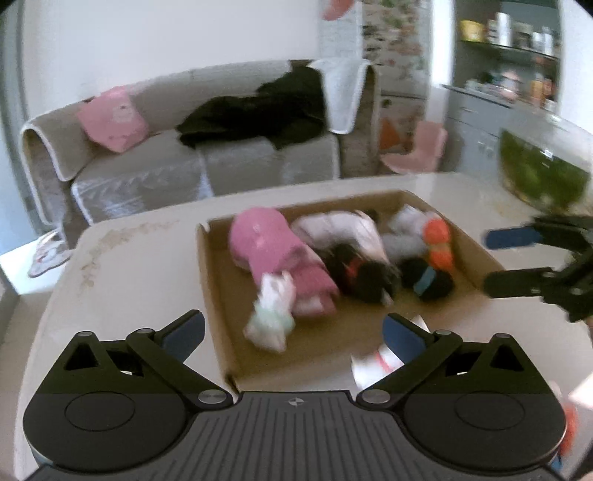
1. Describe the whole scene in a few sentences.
A shallow open cardboard box holding several soft, toy-like items, including a large pink one, sits on a white table. Black gripper fingers reach in along the bottom edge, and another dark gripper is visible at the right. Behind the table are a grey sofa with a pink cushion and a dark cloth on it, a small pink chair and a cabinet with shelves.
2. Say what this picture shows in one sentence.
It shows a gripper's view of a white table with a cardboard box of soft, colourful items on it, in a room with a grey sofa.
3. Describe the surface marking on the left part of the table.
The pale tabletop has a faint brownish, worn-looking stain on its left side.
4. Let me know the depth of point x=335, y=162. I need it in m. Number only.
1.185
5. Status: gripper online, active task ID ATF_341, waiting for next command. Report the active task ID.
The active task ID is ATF_341.
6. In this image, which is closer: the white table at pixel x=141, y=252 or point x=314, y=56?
white table at pixel x=141, y=252
